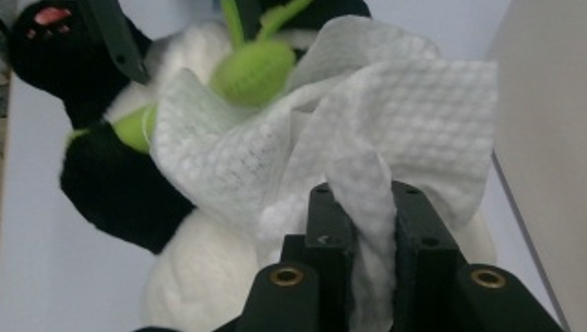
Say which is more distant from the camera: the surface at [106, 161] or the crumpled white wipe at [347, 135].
surface at [106, 161]
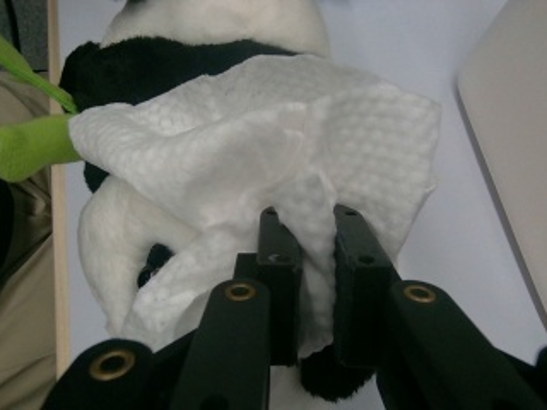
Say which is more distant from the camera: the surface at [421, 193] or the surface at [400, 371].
surface at [421, 193]
